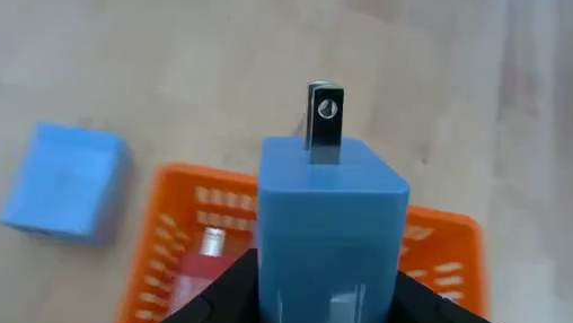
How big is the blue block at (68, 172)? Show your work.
True span ≈ 5.7 cm
Edges: (55, 237), (78, 128)
Span in the image = sqrt((78 - 55)^2 + (237 - 128)^2) = 111 px
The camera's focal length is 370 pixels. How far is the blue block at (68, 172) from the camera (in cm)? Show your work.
Depth = focal length * true span / span in the image = 370 * 5.7 / 111 = 19.0 cm
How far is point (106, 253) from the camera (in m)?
0.197
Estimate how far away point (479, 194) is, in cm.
24.7
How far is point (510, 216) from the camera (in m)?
0.245
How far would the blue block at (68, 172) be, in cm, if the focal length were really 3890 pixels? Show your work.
Depth = focal length * true span / span in the image = 3890 * 5.7 / 111 = 199.8 cm
